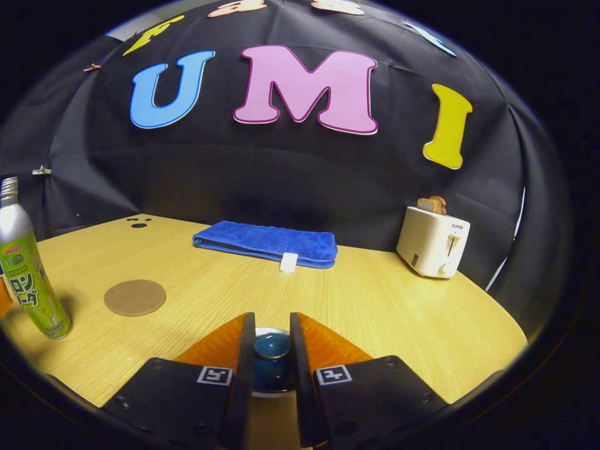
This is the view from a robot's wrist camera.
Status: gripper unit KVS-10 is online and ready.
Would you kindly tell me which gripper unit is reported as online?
The gripper unit reported as online is KVS-10.
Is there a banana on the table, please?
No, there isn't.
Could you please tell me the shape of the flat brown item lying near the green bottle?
The flat brown item is round.
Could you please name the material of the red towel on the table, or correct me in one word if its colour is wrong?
Blue
camera to the spot at (x=135, y=297) longer than camera to the spot at (x=379, y=299)? Format: JSON
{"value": false}
